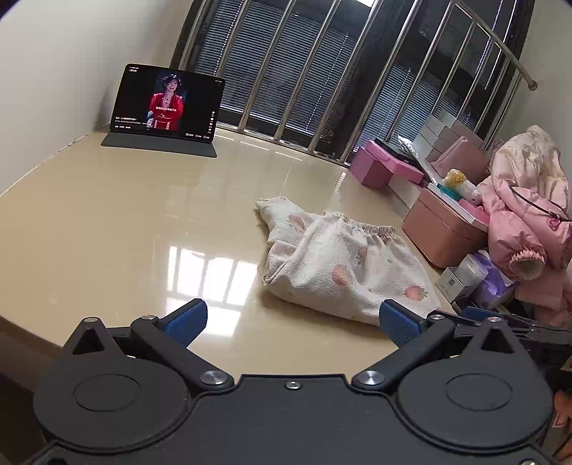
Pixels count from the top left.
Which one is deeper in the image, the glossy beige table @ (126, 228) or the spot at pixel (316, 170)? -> spot at pixel (316, 170)
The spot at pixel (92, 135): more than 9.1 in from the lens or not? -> Yes
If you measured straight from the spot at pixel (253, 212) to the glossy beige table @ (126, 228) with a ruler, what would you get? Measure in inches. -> 8.6
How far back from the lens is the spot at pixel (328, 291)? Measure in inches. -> 12.1
